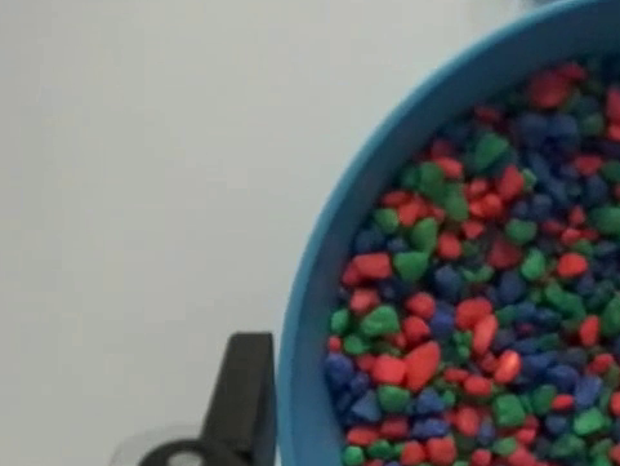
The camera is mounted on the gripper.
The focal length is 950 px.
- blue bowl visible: Yes
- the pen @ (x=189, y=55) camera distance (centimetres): Not in frame
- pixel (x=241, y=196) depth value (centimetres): 25.7
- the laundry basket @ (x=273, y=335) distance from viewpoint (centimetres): Can't see any laundry basket
